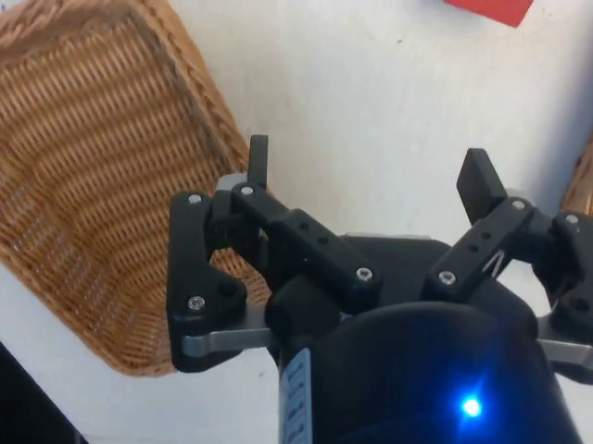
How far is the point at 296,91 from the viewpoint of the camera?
1.305 ft

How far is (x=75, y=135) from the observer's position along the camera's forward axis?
1.322ft

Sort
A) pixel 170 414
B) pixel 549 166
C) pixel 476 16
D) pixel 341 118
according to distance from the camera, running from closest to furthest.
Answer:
pixel 476 16 < pixel 341 118 < pixel 549 166 < pixel 170 414

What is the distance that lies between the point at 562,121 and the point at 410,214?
0.434ft

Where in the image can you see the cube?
(490, 8)

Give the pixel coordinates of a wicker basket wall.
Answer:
[82, 166]

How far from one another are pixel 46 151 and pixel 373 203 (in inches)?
9.93

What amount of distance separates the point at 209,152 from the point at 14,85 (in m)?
0.135

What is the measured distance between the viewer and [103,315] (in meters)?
0.475

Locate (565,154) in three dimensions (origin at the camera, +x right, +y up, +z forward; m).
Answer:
(0.208, 0.060, 0.442)

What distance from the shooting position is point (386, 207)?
467 millimetres

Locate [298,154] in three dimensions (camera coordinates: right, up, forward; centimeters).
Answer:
(0.0, 6.0, 43.0)

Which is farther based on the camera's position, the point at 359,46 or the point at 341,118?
the point at 341,118

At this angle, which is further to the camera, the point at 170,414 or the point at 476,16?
the point at 170,414

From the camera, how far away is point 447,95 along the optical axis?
406mm

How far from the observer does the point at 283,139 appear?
0.421 m

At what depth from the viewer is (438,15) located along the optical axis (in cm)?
37.0

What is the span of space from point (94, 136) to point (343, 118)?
0.179 meters

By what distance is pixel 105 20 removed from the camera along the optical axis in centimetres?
35.7
